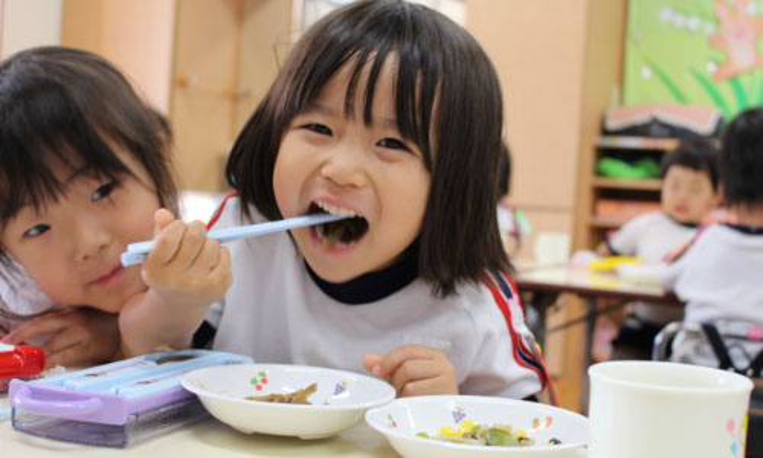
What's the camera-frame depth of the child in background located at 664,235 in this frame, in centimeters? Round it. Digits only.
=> 304
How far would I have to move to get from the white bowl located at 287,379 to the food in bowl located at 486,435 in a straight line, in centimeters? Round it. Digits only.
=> 17
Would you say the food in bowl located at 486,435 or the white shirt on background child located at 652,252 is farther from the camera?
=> white shirt on background child
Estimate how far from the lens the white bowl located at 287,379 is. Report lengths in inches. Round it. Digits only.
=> 34
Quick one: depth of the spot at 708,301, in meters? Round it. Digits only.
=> 1.95
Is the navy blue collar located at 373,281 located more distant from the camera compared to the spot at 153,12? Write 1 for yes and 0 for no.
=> 0
